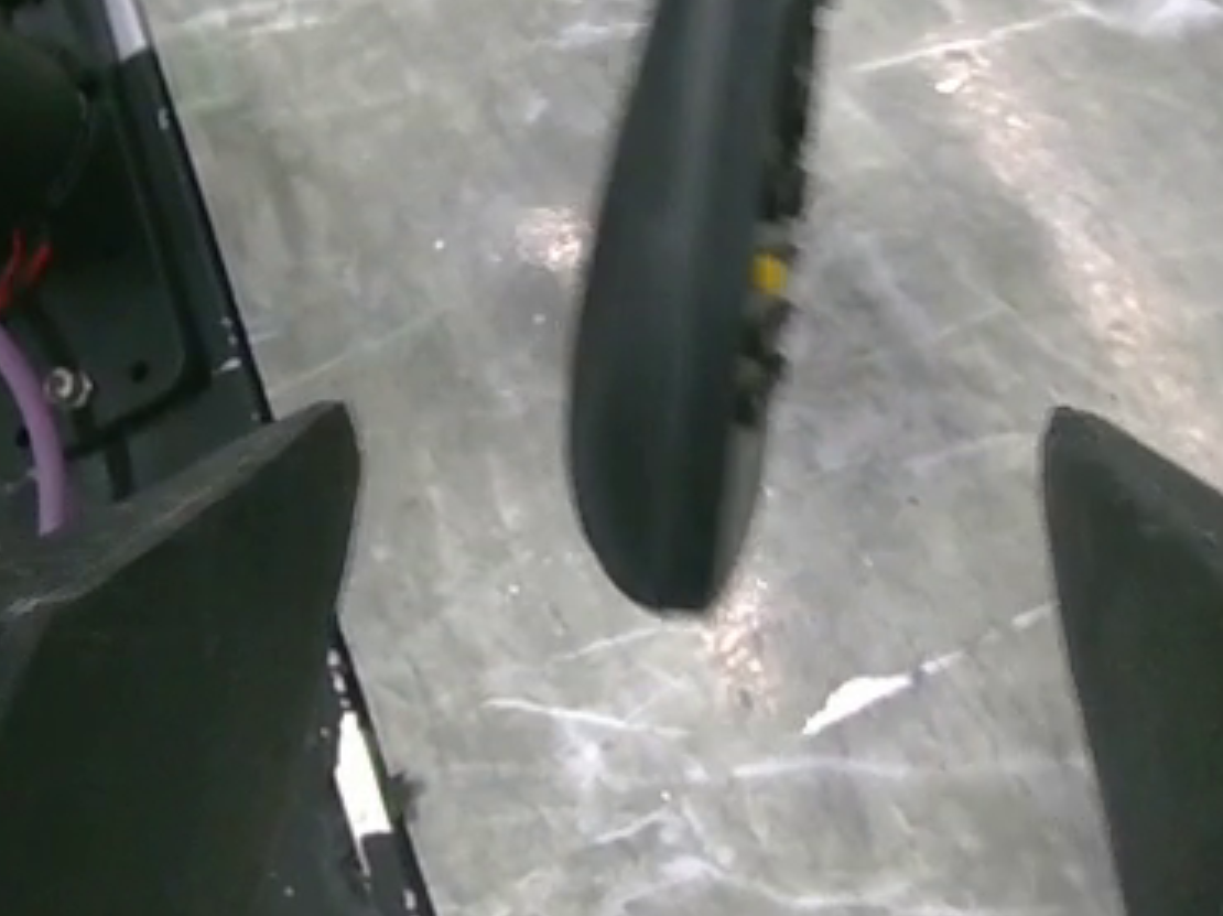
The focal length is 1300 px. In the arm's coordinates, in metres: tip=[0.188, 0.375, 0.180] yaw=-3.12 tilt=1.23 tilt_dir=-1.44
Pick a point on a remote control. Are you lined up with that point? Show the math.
Remote control: pixel (699, 223)
Where the gripper would land if it went straight down: (691, 441)
Gap right in the image ~ 0.005 m
Gap up in the image ~ 0.021 m
Image right, in the arm's axes = (cos(yaw), sin(yaw)) = (cos(-3.12), sin(-3.12)) = (-1.000, -0.022)
Image up, in the arm's axes = (-sin(yaw), cos(yaw)) = (0.022, -1.000)
Move = gap right * image right + gap up * image up = 0.005 * (-1.000, -0.022) + 0.021 * (0.022, -1.000) = (-0.005, -0.021) m
Goal = tip + move = (0.188, 0.375) + (-0.005, -0.021) = (0.183, 0.354) m
Distance to move = sqrt((-0.005)**2 + (-0.021)**2) = 0.022 m
Lined up (within 0.02 m)? 0.022 >= 0.02, so no
